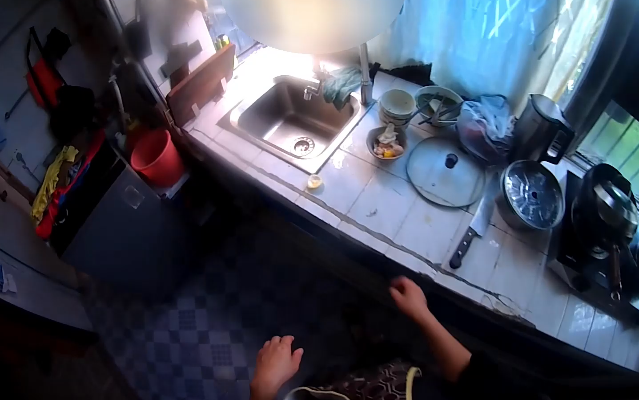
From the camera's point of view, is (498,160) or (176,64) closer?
(498,160)

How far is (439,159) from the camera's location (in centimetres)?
81.0

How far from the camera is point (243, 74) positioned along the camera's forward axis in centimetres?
118.6

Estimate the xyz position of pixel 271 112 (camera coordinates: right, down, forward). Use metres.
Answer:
(-0.217, -0.392, 1.179)

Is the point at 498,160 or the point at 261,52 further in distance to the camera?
the point at 261,52

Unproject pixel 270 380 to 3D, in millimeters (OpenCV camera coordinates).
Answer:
(-86, 309, 389)

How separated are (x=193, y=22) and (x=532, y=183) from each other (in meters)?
1.321

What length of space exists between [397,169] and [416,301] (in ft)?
1.366

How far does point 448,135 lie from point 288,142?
0.687 m

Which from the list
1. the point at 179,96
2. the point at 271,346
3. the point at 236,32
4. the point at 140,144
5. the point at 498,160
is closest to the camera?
the point at 271,346

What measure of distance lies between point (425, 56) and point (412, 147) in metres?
0.404

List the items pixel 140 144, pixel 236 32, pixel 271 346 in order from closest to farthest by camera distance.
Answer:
1. pixel 271 346
2. pixel 140 144
3. pixel 236 32

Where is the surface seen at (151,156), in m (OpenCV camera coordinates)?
(-0.693, -0.168, 0.963)

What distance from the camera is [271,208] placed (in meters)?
1.371

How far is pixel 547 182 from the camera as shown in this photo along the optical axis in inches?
25.48

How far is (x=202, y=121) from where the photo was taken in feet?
3.472

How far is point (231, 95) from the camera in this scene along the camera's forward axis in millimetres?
1122

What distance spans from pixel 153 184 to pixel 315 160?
730 mm

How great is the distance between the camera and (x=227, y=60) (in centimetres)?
96.8

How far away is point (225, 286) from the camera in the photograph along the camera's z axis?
142.7 centimetres

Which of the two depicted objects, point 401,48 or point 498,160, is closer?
point 498,160

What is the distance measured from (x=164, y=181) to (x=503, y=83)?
140.5cm

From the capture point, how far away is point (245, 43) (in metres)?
1.254
